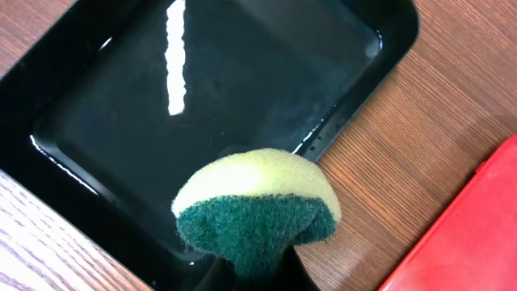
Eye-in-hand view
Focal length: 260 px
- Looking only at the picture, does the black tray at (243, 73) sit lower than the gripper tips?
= no
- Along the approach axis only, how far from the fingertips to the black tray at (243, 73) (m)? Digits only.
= 0.149
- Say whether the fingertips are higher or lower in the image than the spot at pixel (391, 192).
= lower
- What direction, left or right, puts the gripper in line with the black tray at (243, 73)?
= left
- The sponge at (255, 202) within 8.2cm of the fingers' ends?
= yes
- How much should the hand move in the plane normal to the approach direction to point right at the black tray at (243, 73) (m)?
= left 0.012 / up 0.032
